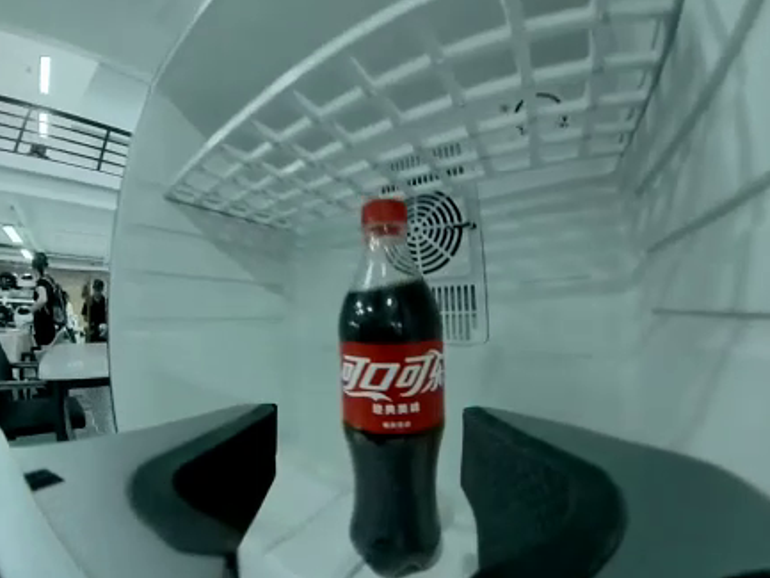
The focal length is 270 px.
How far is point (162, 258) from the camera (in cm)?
21.3
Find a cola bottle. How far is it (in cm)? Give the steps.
Position in the image: (390, 328)
Edges: (341, 389), (441, 387)
Size in pixels = sqrt((441 - 341)**2 + (389 - 387)**2) = 100 px
True size ~ 5.5 cm
Depth = focal length * true size / size in pixels = 270 * 5.5 / 100 = 14.8 cm
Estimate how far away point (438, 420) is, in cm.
13.9
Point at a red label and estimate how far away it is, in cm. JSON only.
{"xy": [390, 385], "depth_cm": 13.1}
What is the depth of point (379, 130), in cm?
14.9
